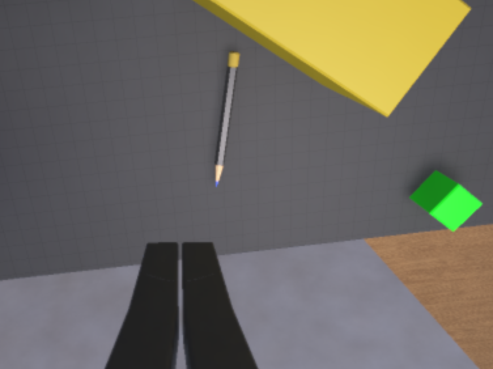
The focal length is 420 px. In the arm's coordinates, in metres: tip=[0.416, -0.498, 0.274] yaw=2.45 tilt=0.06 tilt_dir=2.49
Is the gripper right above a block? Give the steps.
Block: pixel (330, 8)
Where the gripper would land: (160, 90)
Offset right in the image ≈ 0.078 m
Offset up in the image ≈ 0.056 m
Image right, in the arm's axes = (cos(yaw), sin(yaw)) = (cos(2.45), sin(2.45)) = (-0.770, 0.638)
Image up, in the arm's axes = (-sin(yaw), cos(yaw)) = (-0.638, -0.770)
Move = offset right · image right + offset up · image up = 0.078 · (-0.770, 0.638) + 0.056 · (-0.638, -0.770) = (-0.096, 0.007) m
New position = tip + move = (0.416, -0.498) + (-0.096, 0.007) = (0.320, -0.491) m
Distance to move = √((-0.096)² + 0.007²) = 0.096 m
Lined up (within 0.02 m)? 0.096 ≥ 0.02, so no
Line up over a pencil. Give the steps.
Pencil: pixel (226, 111)
Where the gripper would land: (160, 90)
Offset right in the image ≈ 0.047 m
Offset up in the image ≈ -0.016 m
Image right, in the arm's axes = (cos(yaw), sin(yaw)) = (cos(2.45), sin(2.45)) = (-0.770, 0.638)
Image up, in the arm's axes = (-sin(yaw), cos(yaw)) = (-0.638, -0.770)
Move = offset right · image right + offset up · image up = 0.047 · (-0.770, 0.638) + (-0.016) · (-0.638, -0.770) = (-0.026, 0.042) m
New position = tip + move = (0.416, -0.498) + (-0.026, 0.042) = (0.390, -0.456) m
Distance to move = √((-0.026)² + 0.042²) = 0.049 m
Lined up to begin with (within 0.02 m)? 0.049 ≥ 0.02, so no
